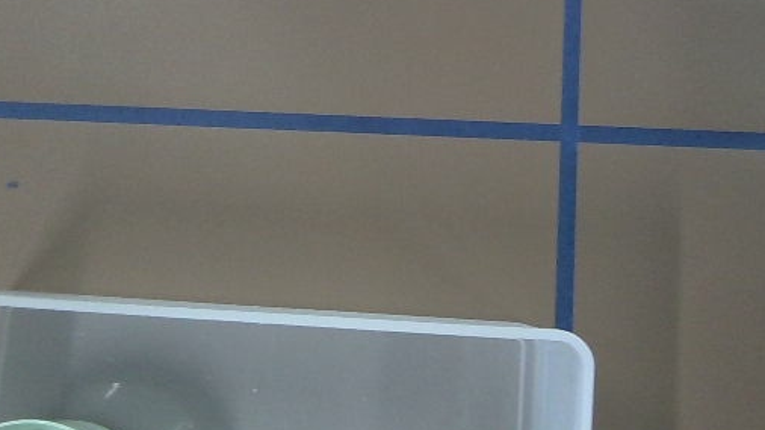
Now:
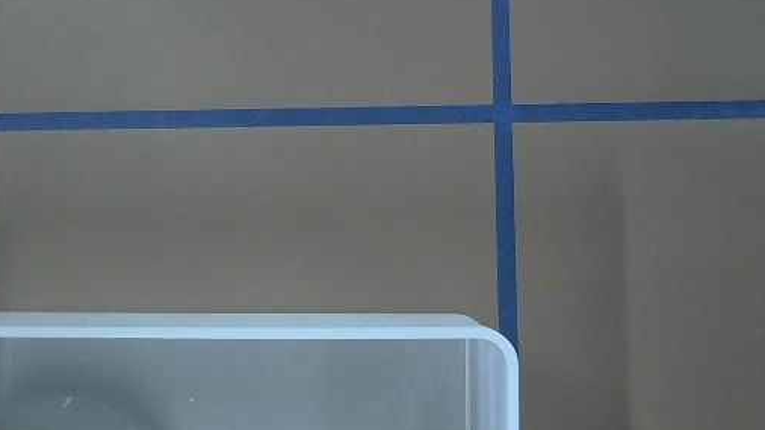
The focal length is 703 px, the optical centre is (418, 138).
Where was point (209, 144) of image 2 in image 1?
[286, 145]
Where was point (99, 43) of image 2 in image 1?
[186, 43]
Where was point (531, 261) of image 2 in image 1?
[590, 277]
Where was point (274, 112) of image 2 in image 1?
[349, 119]
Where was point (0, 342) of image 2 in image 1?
[73, 323]
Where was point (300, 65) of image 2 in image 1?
[376, 76]
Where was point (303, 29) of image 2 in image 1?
[381, 42]
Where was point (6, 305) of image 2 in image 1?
[81, 287]
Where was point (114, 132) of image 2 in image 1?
[195, 128]
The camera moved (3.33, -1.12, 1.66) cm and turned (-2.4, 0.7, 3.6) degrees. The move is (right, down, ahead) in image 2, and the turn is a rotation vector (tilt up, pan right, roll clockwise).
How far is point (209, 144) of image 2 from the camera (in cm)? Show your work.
Same point in image 1: (286, 145)
Lens distortion: small
Corrected for the turn = (286, 145) rotated by (2.4, -0.7, -3.6) degrees = (277, 124)
Parallax in x = 277 - 209 = 68 px
Pixels from centre = 277 - 418 = -141 px
Depth = (focal length × move right - pixels from centre × move ahead) / parallax = (703 × 3.33 - (-141) × 1.66) / 68 = (2340.99 - (-234.06)) / 68 = 2575.05 / 68 = 37.9 cm
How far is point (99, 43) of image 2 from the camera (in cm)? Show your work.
Same point in image 1: (186, 43)
Lens distortion: small
Corrected for the turn = (186, 43) rotated by (2.4, -0.7, -3.6) degrees = (168, 28)
Parallax in x = 168 - 99 = 69 px
Pixels from centre = 168 - 418 = -250 px
Depth = (focal length × move right - pixels from centre × move ahead) / parallax = (703 × 3.33 - (-250) × 1.66) / 69 = (2340.99 - (-415)) / 69 = 2755.99 / 69 = 39.9 cm
